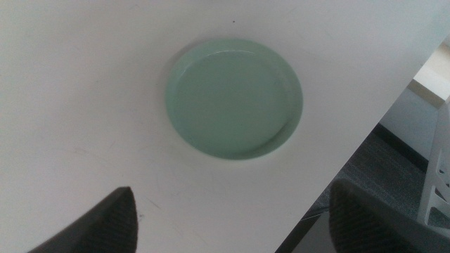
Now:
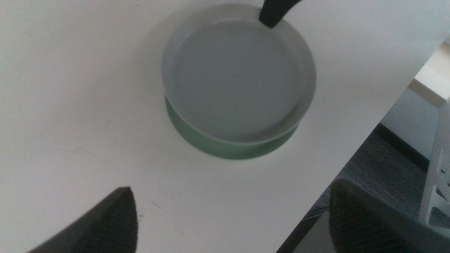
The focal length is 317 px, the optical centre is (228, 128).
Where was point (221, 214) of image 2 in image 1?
[215, 210]
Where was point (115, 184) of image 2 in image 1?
[115, 184]
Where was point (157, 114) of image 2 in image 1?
[153, 114]
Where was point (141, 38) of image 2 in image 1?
[138, 40]
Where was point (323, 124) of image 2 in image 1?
[314, 124]
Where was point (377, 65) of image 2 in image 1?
[367, 66]
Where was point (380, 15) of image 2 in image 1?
[370, 18]
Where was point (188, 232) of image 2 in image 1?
[182, 227]
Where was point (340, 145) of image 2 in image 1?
[329, 144]
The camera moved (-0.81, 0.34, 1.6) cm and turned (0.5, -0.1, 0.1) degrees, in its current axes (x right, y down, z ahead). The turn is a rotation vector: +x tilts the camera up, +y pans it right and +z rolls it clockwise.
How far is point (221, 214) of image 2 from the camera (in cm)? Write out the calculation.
Same point in image 1: (215, 210)
Lens distortion: small
Without the rotation = (215, 210) rotated by (-0.5, 0.1, -0.1) degrees = (216, 213)
Parallax in x = 216 - 221 = -5 px, too small to triangulate
Estimated depth ≈ 36.6 cm
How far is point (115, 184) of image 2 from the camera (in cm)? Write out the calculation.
Same point in image 1: (115, 184)
Lens distortion: small
Without the rotation = (115, 184) rotated by (-0.5, 0.1, -0.1) degrees = (116, 187)
Parallax in y = 187 - 184 = 3 px, too small to triangulate
Estimated depth ≈ 37.2 cm
